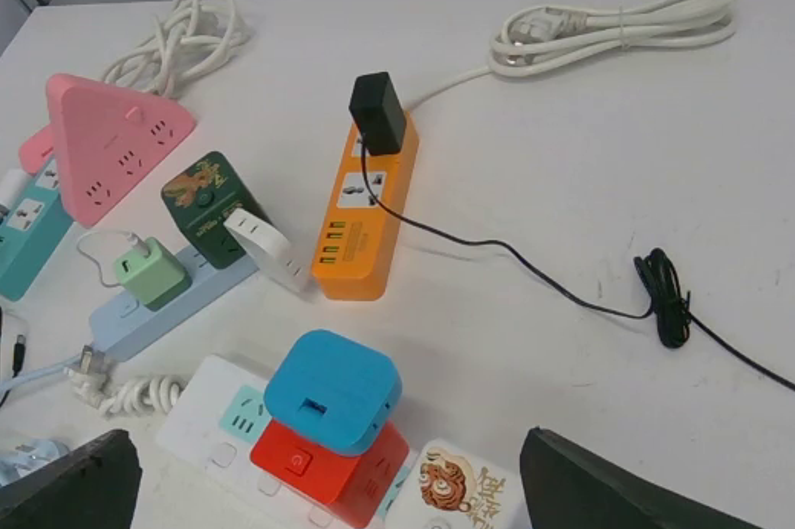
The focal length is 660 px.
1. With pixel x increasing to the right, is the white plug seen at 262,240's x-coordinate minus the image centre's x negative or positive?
negative
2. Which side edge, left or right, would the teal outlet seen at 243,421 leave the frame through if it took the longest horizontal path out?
right
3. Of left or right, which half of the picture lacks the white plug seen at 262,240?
right
